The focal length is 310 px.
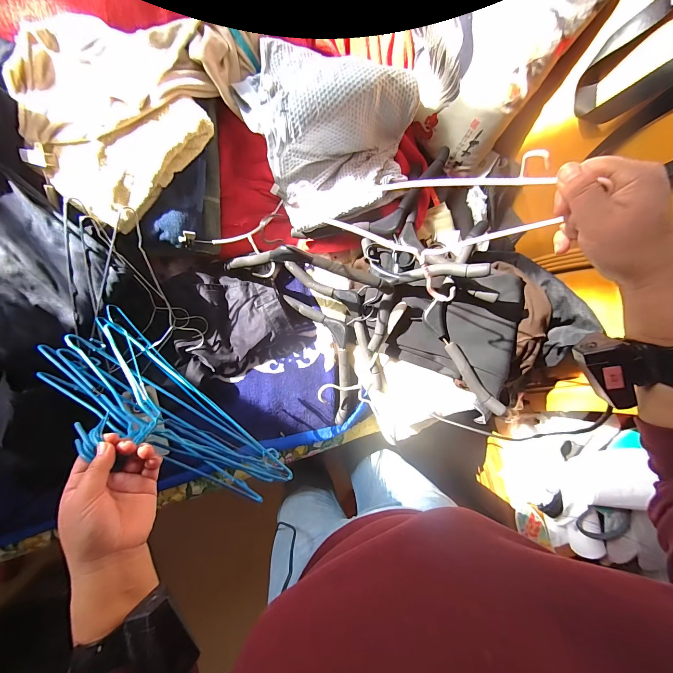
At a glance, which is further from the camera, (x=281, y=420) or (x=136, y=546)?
(x=281, y=420)

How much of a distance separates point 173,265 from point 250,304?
22.6 centimetres

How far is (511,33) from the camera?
527mm

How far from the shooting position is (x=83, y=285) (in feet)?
1.905

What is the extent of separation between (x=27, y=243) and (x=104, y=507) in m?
0.544

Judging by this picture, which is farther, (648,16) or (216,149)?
(216,149)

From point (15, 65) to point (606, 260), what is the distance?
863 millimetres

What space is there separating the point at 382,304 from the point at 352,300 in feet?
0.237

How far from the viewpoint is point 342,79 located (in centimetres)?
55.1

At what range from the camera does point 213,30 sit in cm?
55.4

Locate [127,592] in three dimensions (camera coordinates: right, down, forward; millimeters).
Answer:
(-189, 232, 277)

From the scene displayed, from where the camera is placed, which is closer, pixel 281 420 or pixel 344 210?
pixel 344 210

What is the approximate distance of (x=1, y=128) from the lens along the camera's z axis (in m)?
0.508

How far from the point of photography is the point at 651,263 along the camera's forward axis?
0.740 feet

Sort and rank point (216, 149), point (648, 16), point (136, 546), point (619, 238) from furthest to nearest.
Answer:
1. point (216, 149)
2. point (648, 16)
3. point (136, 546)
4. point (619, 238)

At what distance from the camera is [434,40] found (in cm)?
59.6

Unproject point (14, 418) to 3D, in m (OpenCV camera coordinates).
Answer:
(-0.623, 0.158, 0.592)

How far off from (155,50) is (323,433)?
81.1cm

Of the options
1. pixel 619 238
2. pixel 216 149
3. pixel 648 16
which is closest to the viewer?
pixel 619 238

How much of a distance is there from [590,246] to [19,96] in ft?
2.795

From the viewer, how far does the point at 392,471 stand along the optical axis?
0.685 m

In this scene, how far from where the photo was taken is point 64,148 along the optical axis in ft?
1.740

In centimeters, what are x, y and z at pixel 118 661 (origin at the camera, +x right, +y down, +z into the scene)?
(-18.0, 26.7, 25.2)
